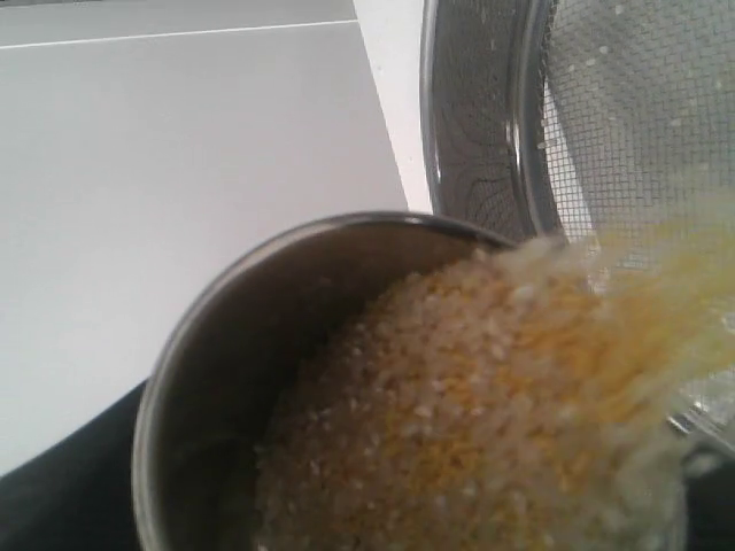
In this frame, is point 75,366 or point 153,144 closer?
point 75,366

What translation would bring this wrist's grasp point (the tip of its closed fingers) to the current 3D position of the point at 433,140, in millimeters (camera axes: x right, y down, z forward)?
(23, -72, 88)

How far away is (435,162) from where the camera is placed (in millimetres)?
208

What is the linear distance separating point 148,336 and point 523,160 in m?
0.616

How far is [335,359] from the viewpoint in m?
0.108

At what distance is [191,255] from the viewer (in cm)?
76.0

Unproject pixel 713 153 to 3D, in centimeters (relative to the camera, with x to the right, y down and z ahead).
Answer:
(10.4, -2.9, 17.1)

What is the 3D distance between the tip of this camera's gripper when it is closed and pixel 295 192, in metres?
0.732

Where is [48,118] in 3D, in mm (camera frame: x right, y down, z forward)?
(-400, -166, 721)

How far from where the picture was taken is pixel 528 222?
21.7 cm

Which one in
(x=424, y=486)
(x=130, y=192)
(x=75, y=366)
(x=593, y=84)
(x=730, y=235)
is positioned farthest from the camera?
(x=130, y=192)

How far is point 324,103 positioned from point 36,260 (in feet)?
1.497

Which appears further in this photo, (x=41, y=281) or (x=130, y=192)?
(x=130, y=192)

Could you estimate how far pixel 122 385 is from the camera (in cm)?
69.1

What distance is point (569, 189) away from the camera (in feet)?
0.698

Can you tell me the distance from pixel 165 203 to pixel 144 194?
0.029 meters

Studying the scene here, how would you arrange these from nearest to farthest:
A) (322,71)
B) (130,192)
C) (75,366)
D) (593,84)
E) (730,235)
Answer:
(730,235), (593,84), (75,366), (130,192), (322,71)

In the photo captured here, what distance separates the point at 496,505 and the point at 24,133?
79.3 cm

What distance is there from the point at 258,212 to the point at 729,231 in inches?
27.14

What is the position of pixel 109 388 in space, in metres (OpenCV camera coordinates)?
(-0.307, 0.166, 0.684)

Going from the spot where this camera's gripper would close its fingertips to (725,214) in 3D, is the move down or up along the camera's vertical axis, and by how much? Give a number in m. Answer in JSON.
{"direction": "up", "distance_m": 0.043}

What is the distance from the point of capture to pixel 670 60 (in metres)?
0.176

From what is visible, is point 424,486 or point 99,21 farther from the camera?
point 99,21

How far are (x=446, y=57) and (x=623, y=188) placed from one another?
77 millimetres

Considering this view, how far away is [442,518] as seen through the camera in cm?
6.5

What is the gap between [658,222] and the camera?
190 millimetres

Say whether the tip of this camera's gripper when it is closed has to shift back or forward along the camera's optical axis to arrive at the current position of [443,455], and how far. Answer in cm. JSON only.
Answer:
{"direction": "back", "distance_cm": 4.0}
